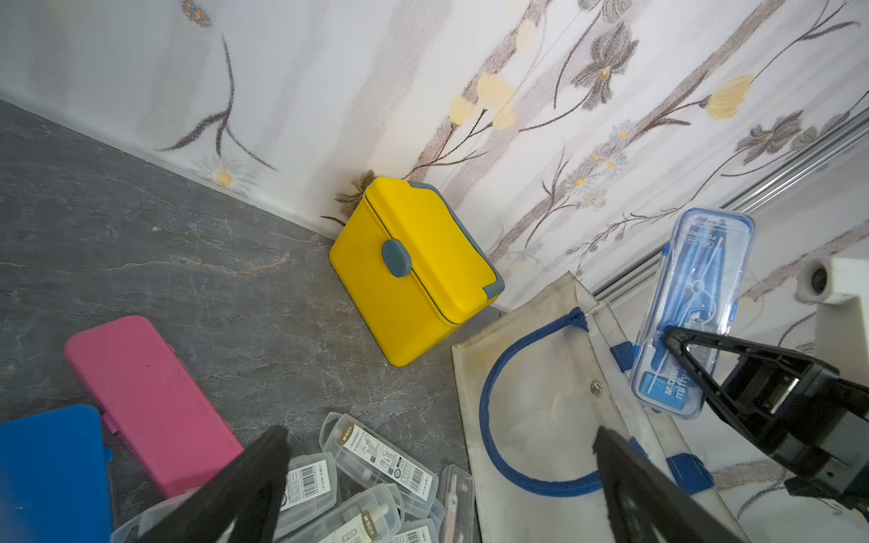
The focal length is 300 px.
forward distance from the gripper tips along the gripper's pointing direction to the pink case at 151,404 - 101mm.
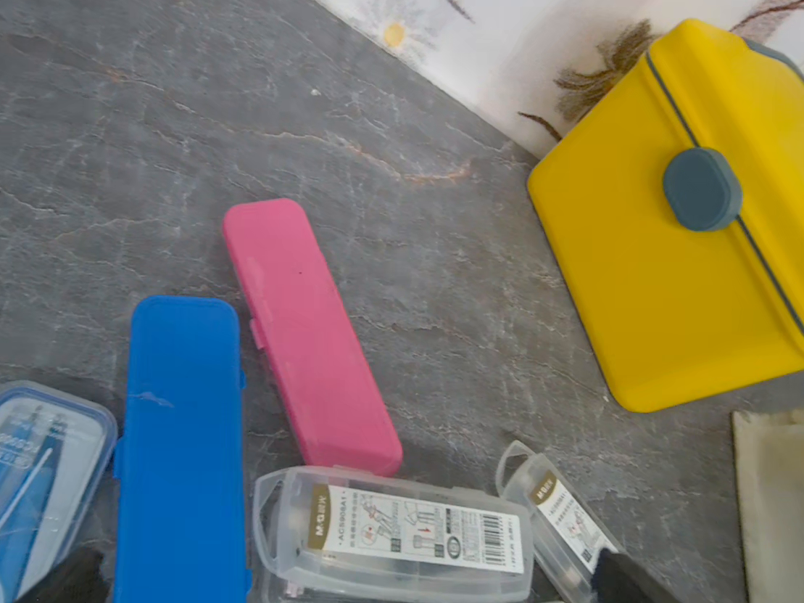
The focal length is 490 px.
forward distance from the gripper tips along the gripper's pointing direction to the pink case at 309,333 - 156mm.
